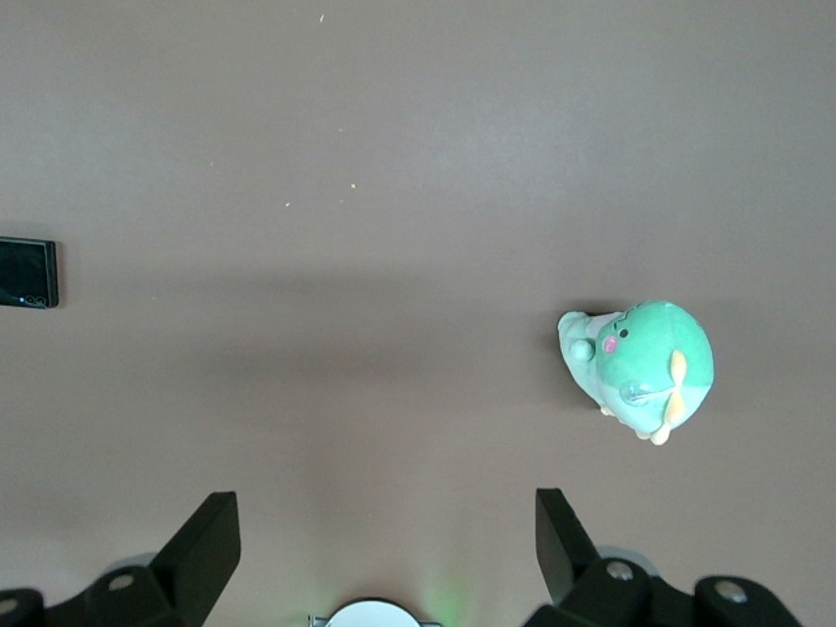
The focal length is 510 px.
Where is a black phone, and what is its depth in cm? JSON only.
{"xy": [28, 260], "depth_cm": 59.8}
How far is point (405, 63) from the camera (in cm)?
55.3
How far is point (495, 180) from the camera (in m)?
0.578
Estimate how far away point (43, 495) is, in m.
0.686
